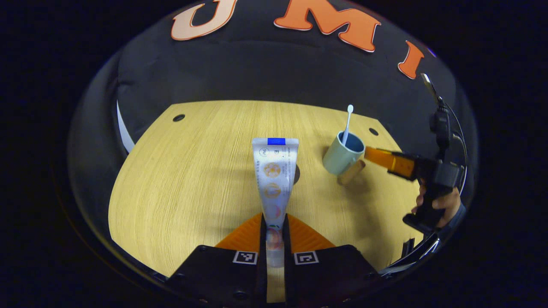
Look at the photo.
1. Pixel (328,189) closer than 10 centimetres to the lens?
No.
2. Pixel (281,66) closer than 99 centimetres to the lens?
Yes.
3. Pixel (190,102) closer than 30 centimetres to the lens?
No.
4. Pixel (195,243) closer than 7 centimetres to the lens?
No.
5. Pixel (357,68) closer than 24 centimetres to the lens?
No.
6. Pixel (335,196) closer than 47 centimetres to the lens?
Yes.
